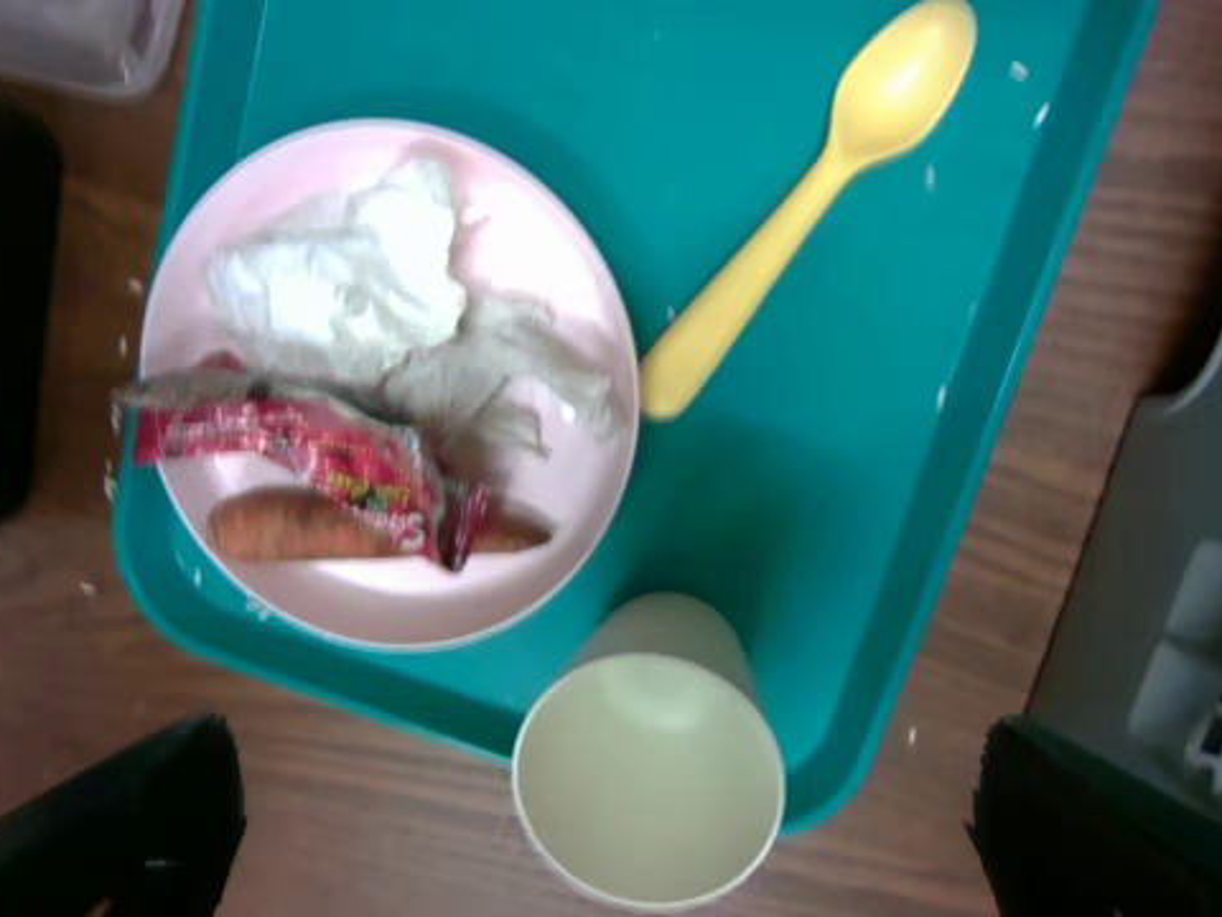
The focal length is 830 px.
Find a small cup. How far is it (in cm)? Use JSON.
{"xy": [647, 762], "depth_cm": 25.1}
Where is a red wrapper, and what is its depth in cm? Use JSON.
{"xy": [296, 447], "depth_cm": 27.4}
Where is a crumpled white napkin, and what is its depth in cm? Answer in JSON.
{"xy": [362, 268], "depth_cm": 26.9}
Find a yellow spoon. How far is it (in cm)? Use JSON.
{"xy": [821, 189], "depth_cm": 26.6}
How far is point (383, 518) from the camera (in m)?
0.278
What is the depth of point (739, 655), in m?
0.273
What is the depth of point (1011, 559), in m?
0.287
